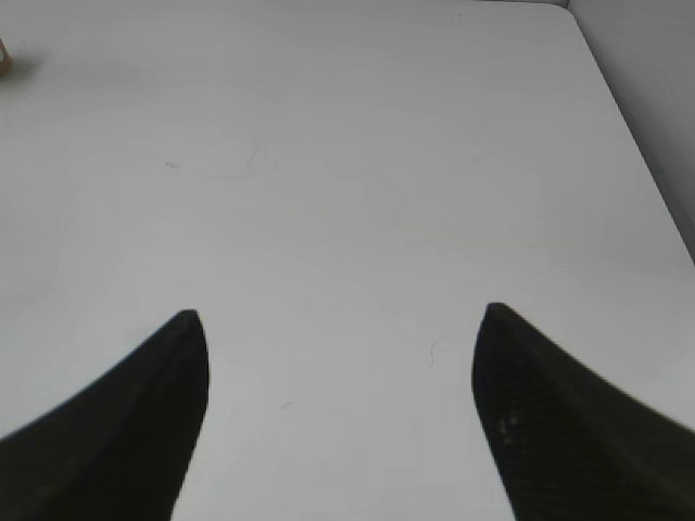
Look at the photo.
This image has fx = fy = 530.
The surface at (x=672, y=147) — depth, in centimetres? 48.1 centimetres.
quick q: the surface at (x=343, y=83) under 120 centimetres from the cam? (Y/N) Y.
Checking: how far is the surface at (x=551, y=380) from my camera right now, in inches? 3.5 inches.
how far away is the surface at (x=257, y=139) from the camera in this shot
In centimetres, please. 46.0 centimetres.
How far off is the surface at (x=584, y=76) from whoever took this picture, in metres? 0.538 metres.
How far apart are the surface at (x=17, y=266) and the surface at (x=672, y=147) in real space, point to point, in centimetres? 53.9 centimetres.
